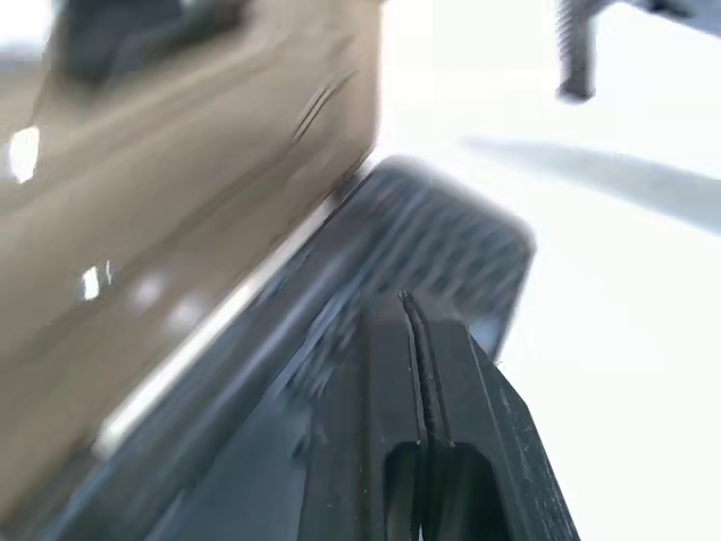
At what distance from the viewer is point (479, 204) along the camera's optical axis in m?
0.22

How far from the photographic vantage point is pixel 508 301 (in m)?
0.18

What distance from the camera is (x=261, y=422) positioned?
14.7cm

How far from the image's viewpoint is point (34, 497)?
0.388ft

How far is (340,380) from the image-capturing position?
0.224 ft

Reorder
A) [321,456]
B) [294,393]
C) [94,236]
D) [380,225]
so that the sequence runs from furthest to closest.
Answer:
[380,225], [294,393], [94,236], [321,456]

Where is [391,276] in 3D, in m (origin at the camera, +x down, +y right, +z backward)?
(0.003, 0.013, -0.197)

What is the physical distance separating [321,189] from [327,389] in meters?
0.17

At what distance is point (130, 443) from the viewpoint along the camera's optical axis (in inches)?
5.46

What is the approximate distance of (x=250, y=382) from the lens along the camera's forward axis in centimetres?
15.4

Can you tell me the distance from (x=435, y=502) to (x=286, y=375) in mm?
103

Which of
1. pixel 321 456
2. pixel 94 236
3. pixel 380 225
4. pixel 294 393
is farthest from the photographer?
pixel 380 225

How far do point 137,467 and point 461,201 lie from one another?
7.04 inches

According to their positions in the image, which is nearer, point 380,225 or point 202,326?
point 202,326

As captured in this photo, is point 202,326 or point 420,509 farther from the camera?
point 202,326

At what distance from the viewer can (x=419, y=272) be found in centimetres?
20.1

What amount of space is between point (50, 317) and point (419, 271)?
13.8 cm

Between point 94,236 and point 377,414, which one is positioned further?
point 94,236

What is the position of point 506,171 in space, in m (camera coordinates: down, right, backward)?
(-0.055, 0.081, -0.248)

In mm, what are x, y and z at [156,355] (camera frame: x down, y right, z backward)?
(30, -72, -157)

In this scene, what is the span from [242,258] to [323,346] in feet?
0.18

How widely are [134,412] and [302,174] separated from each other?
0.12m

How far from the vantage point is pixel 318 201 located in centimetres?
21.8
